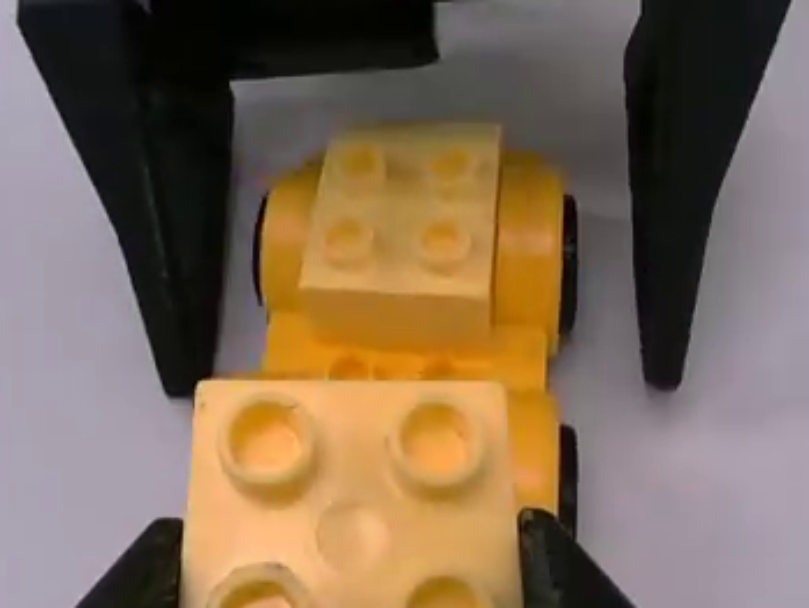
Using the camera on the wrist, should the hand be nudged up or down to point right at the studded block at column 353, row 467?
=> up
